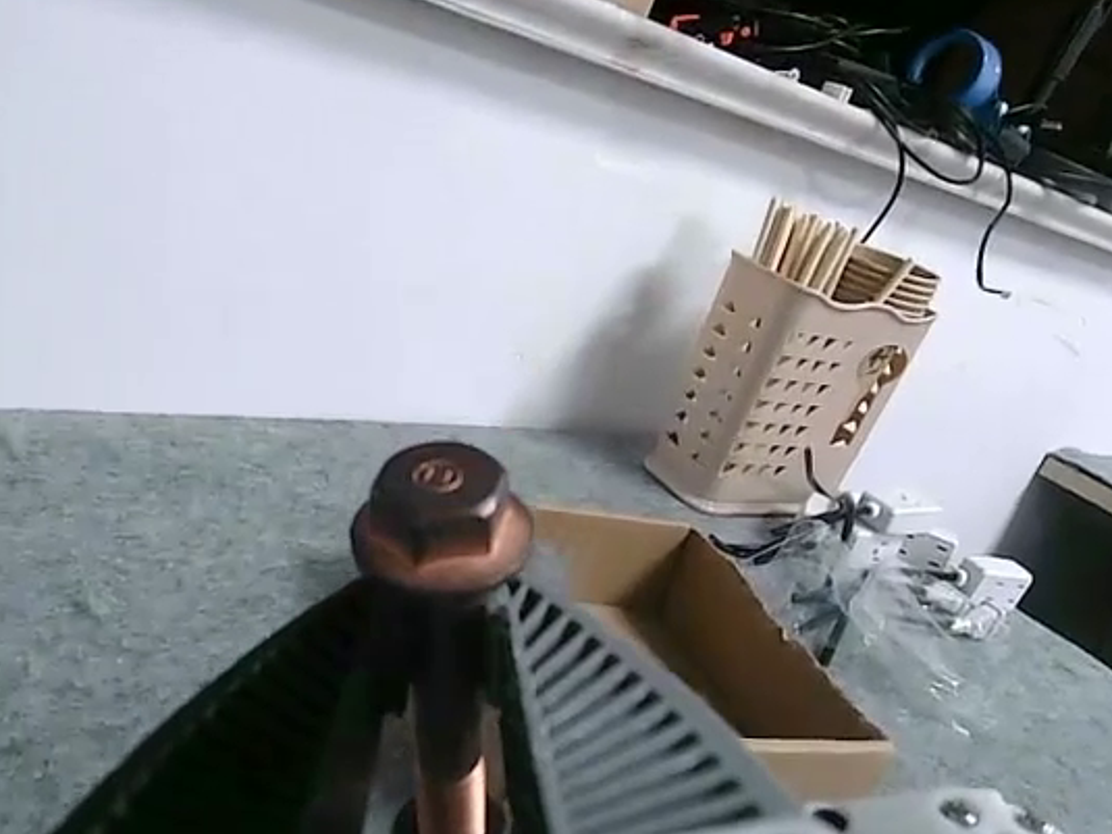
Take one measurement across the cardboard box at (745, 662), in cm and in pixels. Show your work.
Physical size ≈ 16.0 cm
Edges: (574, 511), (878, 780)
Size in the image = √((878 - 574)² + (780 - 511)²) = 406 px
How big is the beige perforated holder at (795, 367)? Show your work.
Physical size ≈ 15.6 cm
Edges: (739, 512), (829, 297)
Size in the image = √((829 - 739)² + (512 - 297)²) = 233 px
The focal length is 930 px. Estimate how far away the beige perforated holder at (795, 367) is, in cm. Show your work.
Depth = focal length × physical size / size in the image = 930 × 15.6 / 233 = 62.3 cm
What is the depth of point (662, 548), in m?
0.451
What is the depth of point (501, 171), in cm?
54.2
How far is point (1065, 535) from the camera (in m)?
1.212
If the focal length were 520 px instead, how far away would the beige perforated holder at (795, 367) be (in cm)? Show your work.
Depth = focal length × physical size / size in the image = 520 × 15.6 / 233 = 34.8 cm
